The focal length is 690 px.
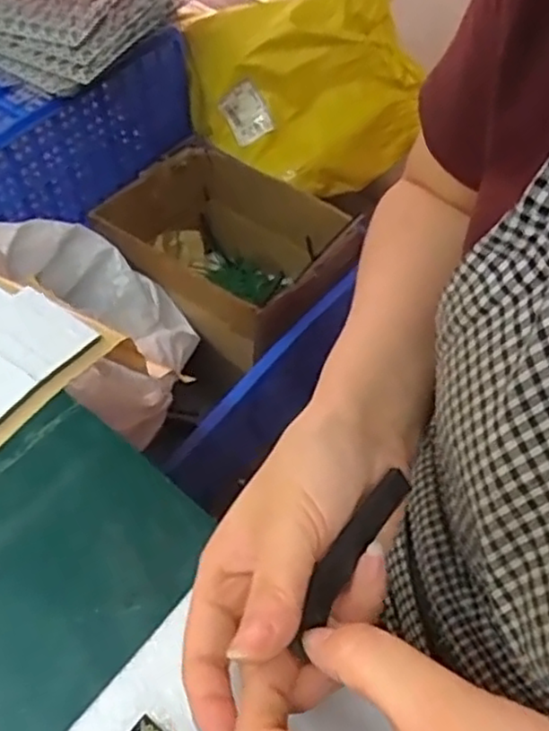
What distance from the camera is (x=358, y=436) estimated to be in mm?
273

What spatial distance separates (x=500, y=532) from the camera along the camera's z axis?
238mm

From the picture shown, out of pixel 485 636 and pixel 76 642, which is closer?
pixel 76 642

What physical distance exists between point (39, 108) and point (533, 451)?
0.950 metres

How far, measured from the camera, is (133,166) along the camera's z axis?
1.209 meters

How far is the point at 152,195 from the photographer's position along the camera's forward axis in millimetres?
1143

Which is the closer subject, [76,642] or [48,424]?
[76,642]

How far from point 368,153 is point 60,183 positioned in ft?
1.784

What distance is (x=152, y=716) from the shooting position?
0.271 m

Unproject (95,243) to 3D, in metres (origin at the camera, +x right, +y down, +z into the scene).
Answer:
(-0.252, -0.172, 0.979)

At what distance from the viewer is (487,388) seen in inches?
9.68

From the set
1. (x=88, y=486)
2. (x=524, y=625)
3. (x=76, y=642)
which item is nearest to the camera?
(x=524, y=625)

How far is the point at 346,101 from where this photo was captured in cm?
117.4

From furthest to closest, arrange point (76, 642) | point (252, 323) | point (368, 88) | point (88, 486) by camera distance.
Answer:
point (368, 88)
point (252, 323)
point (88, 486)
point (76, 642)

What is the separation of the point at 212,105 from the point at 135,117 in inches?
5.09

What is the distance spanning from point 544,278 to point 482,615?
0.634 feet

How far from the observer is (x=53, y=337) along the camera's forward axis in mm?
381

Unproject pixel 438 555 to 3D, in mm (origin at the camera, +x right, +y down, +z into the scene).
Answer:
(88, 102, 366)

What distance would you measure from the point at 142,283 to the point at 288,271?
34.0 cm

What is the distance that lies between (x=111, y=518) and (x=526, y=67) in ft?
0.862

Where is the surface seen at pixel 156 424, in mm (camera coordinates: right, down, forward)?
(-142, 72, 837)

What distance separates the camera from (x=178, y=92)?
1205mm

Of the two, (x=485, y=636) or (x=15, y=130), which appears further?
(x=15, y=130)
